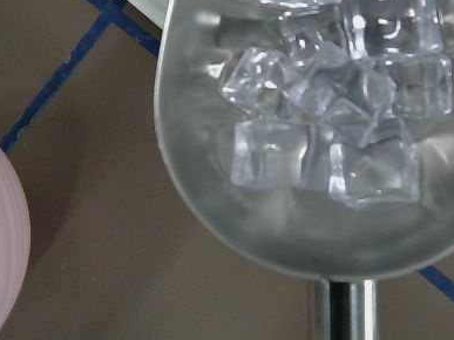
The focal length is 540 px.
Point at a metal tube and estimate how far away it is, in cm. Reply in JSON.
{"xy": [344, 307], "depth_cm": 12.1}
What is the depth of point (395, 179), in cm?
14.9
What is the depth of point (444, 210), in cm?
14.4
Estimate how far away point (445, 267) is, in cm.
35.5
